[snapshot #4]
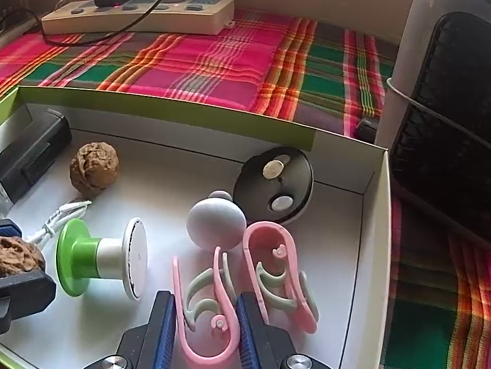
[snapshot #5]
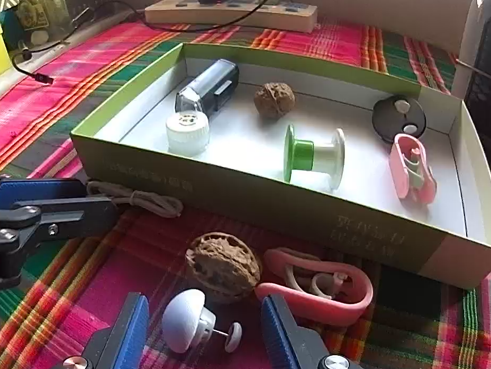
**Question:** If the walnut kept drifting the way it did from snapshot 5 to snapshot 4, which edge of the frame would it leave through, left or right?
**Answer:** left

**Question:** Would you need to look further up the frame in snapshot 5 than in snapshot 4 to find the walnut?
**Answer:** no

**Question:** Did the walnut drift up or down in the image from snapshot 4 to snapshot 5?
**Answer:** down

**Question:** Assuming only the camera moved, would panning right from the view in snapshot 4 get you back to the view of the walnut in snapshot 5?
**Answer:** no

